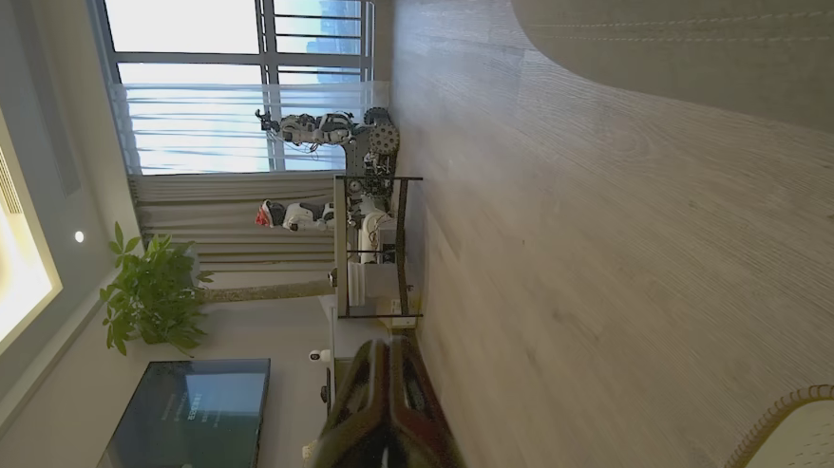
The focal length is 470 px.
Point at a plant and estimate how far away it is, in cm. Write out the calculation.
Position in the image: (154, 294)
Edge pixels: (105, 287), (203, 297)
Size in the image = √((203 - 105)² + (297 - 287)²) = 99 px
True size ≈ 74.4 cm
Depth = focal length · true size / size in the image = 470 · 74.4 / 99 = 353.2 cm
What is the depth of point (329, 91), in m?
3.650
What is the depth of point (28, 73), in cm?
315.4
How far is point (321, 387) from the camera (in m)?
2.783
